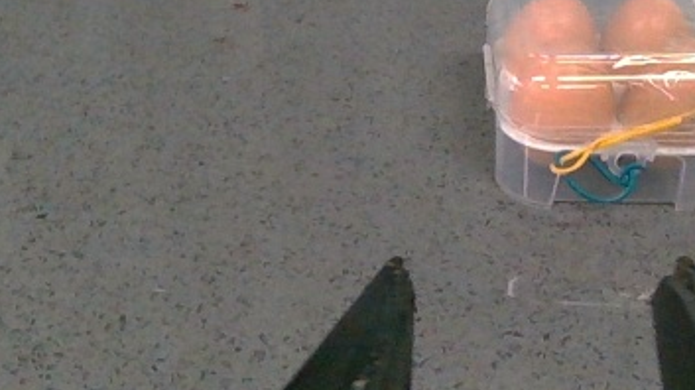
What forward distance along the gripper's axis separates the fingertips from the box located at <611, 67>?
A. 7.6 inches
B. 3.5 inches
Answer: A
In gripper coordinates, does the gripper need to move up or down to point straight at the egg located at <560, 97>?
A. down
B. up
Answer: A
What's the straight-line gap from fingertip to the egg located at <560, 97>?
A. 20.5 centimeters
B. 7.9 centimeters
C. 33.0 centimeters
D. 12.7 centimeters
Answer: A
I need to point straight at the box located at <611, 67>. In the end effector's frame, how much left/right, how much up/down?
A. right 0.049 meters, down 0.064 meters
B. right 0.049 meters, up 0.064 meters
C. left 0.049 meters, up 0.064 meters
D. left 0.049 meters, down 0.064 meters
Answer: A
